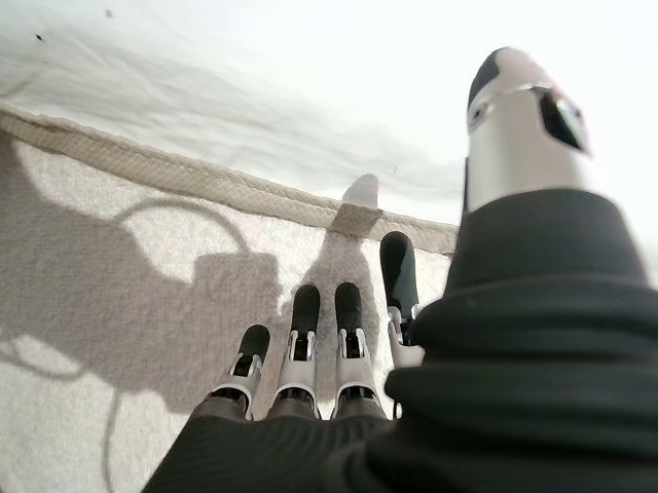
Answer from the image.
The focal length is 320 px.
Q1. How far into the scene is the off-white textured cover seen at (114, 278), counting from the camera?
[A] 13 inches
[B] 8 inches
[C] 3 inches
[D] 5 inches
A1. [B] 8 inches

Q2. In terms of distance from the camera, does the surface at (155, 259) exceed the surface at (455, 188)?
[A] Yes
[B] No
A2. [A] Yes

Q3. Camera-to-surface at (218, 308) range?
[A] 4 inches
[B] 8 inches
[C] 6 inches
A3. [B] 8 inches

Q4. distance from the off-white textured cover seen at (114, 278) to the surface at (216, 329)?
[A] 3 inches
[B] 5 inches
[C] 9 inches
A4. [A] 3 inches

